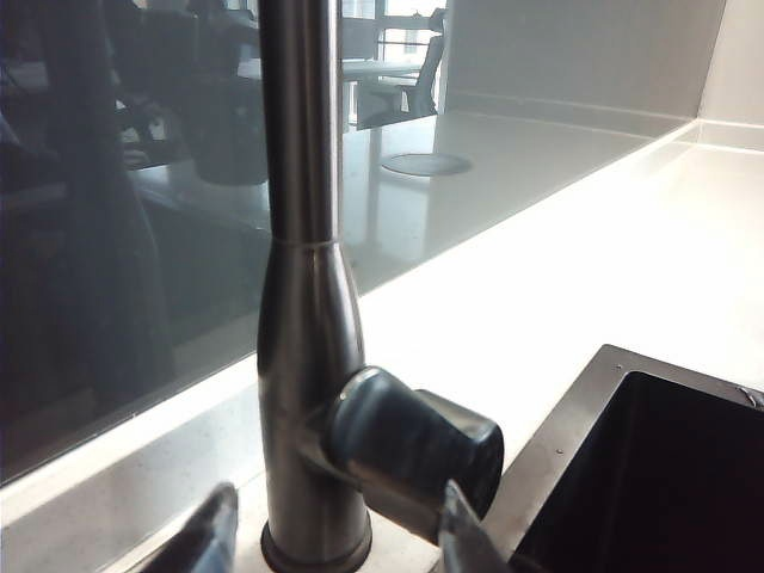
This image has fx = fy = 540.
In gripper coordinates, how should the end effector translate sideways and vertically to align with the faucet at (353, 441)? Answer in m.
Left: 0.003m, then down: 0.043m
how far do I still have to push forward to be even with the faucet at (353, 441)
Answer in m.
About 0.059m
